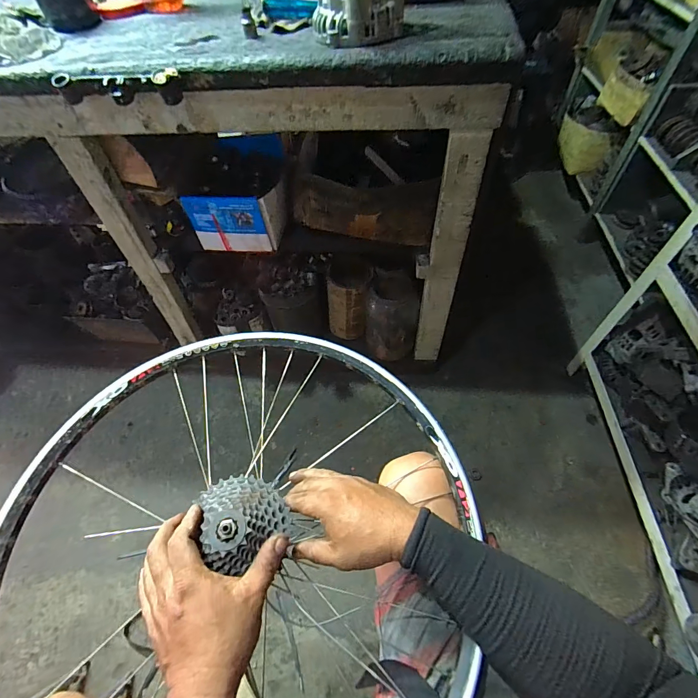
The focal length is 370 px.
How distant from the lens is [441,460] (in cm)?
49.1

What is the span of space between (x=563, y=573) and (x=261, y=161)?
1196 millimetres

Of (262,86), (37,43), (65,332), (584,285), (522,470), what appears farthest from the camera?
(584,285)

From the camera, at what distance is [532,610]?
1.111ft

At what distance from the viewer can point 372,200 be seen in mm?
741

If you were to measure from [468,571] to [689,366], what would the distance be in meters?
0.734

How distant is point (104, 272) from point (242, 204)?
2.173 feet

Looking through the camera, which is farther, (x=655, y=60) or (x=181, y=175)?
(x=655, y=60)

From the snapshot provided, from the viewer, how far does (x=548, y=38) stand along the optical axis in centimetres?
172.5

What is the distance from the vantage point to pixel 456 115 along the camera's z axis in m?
0.591

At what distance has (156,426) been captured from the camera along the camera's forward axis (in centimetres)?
111.9

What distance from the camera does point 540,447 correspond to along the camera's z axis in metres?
1.040

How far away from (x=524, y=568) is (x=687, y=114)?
4.490 feet

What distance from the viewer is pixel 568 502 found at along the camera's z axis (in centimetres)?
94.3

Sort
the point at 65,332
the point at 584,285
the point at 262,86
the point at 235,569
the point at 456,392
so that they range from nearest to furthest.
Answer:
the point at 235,569, the point at 262,86, the point at 456,392, the point at 65,332, the point at 584,285

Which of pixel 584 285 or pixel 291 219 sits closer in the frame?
pixel 291 219

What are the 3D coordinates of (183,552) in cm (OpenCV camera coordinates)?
(-16.0, 19.7, 35.8)

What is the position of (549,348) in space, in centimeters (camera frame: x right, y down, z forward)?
(69.0, -0.1, 126.9)

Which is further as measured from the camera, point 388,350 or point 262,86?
point 388,350

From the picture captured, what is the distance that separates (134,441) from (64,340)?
51.2cm

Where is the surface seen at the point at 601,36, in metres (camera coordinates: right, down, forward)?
(0.970, -1.200, 1.417)

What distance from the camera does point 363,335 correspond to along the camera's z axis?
1.122m

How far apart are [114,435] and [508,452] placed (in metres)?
1.148
